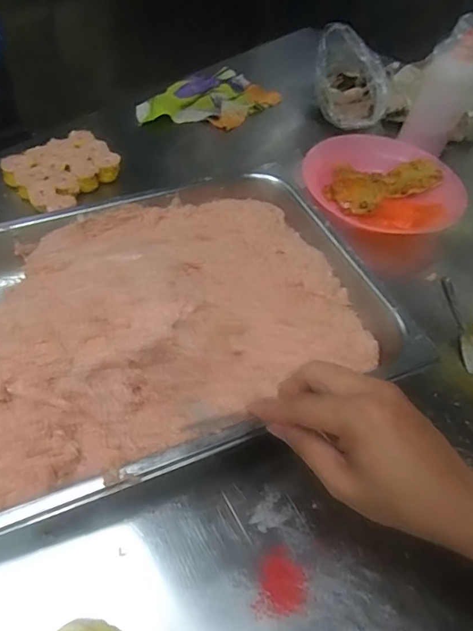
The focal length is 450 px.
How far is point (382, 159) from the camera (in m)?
0.626
